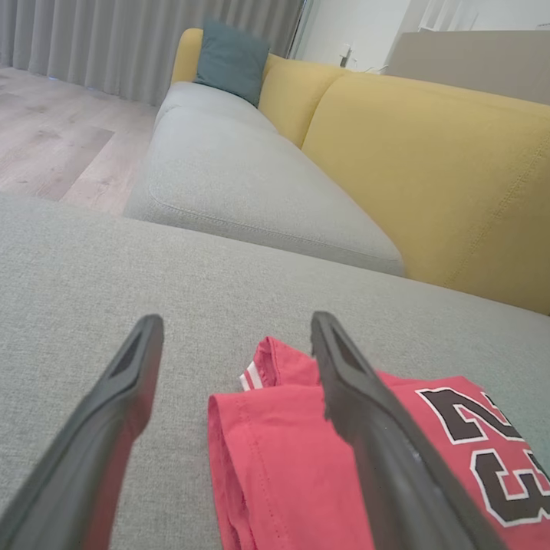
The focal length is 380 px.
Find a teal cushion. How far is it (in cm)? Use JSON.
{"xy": [232, 51], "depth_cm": 245.0}
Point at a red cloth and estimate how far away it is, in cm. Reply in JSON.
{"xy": [284, 470], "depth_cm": 19.2}
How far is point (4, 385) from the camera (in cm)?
21.7
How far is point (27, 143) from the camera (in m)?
1.67
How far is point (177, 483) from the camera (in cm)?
20.1
